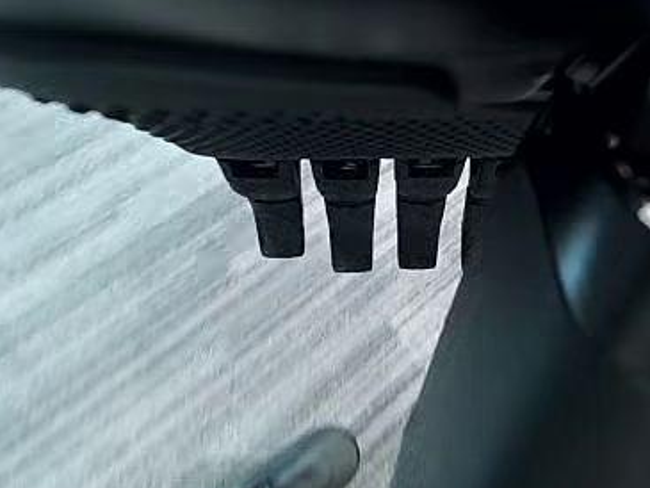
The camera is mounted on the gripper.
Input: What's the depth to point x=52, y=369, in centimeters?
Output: 56.1 centimeters
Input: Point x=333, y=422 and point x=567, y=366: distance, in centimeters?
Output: 53.8 centimeters
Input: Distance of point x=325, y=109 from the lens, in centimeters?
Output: 6.9 centimeters
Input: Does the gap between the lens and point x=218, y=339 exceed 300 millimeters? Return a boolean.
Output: True
